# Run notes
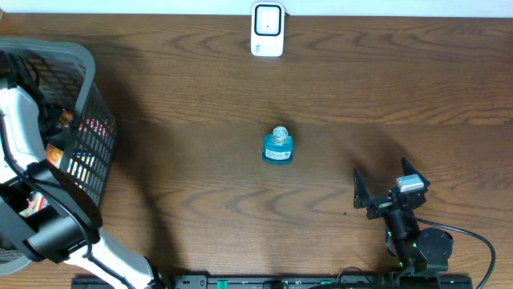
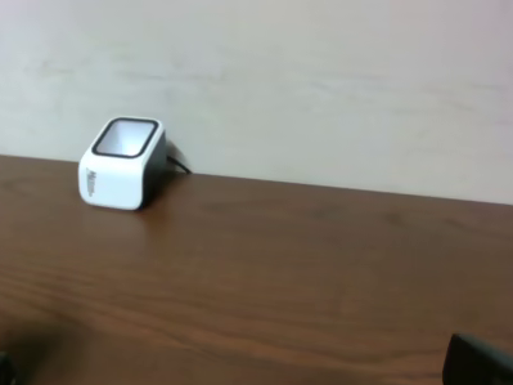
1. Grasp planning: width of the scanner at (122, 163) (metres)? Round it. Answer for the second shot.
0.12
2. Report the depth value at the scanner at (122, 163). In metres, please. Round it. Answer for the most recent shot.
0.49
